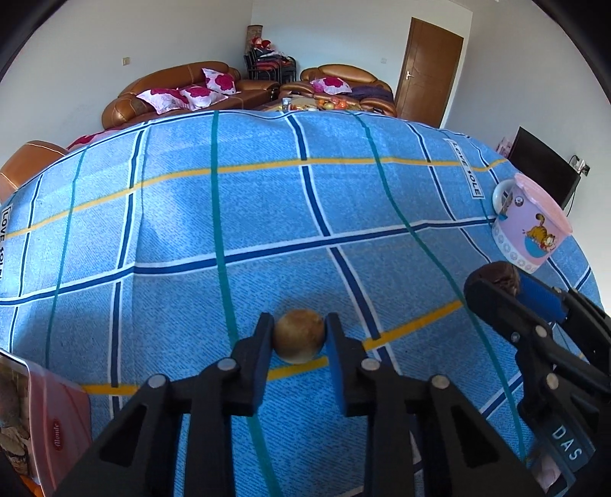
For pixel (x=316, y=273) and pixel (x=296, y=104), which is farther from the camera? pixel (x=296, y=104)
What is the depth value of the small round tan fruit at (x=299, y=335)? approx. 10.3 centimeters
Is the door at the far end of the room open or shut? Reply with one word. Shut
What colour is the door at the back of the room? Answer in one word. Brown
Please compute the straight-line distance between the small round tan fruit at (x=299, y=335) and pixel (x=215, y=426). approx. 6.0 centimeters
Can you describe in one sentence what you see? A small round tan object sits between two black gripper fingers on a table covered with a blue checked cloth, with a second black gripper at the right and a living room with brown sofas behind.
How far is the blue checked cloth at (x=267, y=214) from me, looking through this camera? approx. 17.2 centimeters
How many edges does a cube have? Twelve edges
